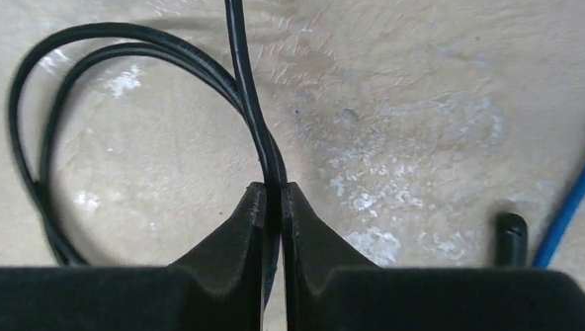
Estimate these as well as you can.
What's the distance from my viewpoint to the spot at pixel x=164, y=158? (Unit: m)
roughly 0.195 m
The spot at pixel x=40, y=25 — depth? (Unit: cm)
roughly 17.7 cm
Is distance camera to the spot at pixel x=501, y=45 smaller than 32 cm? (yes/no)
yes
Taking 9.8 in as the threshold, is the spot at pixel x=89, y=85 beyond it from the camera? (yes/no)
no
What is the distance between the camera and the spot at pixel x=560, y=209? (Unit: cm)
roughly 19.5 cm
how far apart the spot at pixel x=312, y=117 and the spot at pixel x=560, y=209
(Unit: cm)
roughly 11.8 cm
